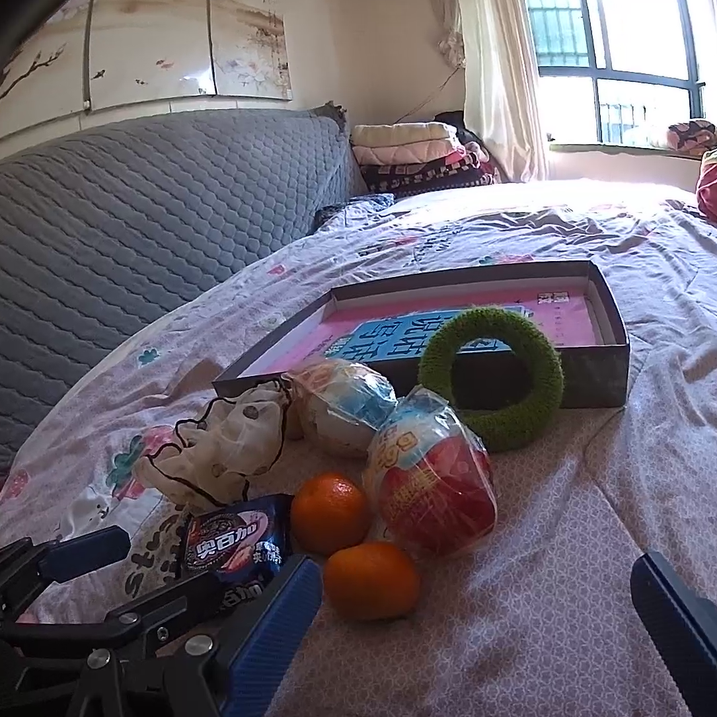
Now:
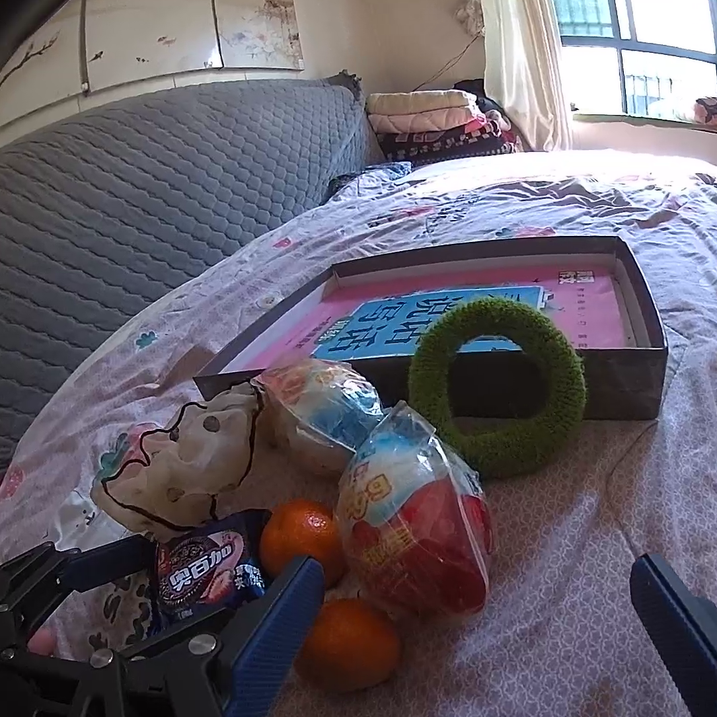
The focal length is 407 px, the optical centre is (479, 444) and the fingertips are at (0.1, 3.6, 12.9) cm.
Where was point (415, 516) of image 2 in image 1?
[437, 460]
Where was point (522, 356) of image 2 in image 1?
[511, 355]
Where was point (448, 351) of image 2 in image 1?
[451, 350]
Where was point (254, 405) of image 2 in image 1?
[283, 399]
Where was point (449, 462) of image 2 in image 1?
[460, 424]
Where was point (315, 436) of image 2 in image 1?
[343, 416]
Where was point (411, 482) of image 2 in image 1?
[433, 436]
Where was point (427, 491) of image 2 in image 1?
[446, 442]
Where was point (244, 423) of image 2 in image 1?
[277, 413]
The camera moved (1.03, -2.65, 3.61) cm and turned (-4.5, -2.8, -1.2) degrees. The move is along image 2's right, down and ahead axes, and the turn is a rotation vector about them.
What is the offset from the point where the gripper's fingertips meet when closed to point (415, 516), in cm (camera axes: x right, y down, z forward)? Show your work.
In image 1: (437, 460)
Lens distortion: small
Corrected for the turn = (437, 460) rotated by (4.5, 2.8, 1.2) degrees = (457, 427)
Shift in y = 427 - 516 = -89 px
Pixels from centre = 427 - 444 = -17 px
Depth = (focal length × move down - pixels from centre × move ahead) / shift = (407 × (-2.65) - (-17) × 3.61) / (-89) = (-1078.55 - (-61.37)) / (-89) = -1017.18 / (-89) = 11.4 cm
Right of the camera = (x - centre x) × depth / focal length = (415 - 479) × 11.4 / 407 = -1.8 cm
Down from the camera = (y - centre y) × depth / focal length = (516 - 444) × 11.4 / 407 = 2.0 cm
From the fingertips = (right, down, depth) - fingertips = (-1.8, 2.0, 11.4) - (0.1, 3.6, 12.9) = (-1.9, -1.6, -1.5) cm
Between the fingers? no
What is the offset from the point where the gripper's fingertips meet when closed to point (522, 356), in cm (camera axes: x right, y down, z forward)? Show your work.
In image 1: (511, 355)
Lens distortion: small
Corrected for the turn = (511, 355) rotated by (4.5, 2.8, 1.2) degrees = (534, 321)
Shift in y = 321 - 356 = -35 px
Pixels from centre = 321 - 444 = -123 px
Depth = (focal length × move down - pixels from centre × move ahead) / shift = (407 × (-2.65) - (-123) × 3.61) / (-35) = (-1078.55 - (-444.03)) / (-35) = -634.52 / (-35) = 18.1 cm
Right of the camera = (x - centre x) × depth / focal length = (522 - 479) × 18.1 / 407 = 1.9 cm
Down from the camera = (y - centre y) × depth / focal length = (356 - 444) × 18.1 / 407 = -3.9 cm
From the fingertips = (right, down, depth) - fingertips = (1.9, -3.9, 18.1) - (0.1, 3.6, 12.9) = (1.8, -7.5, 5.2) cm
Between the fingers? no
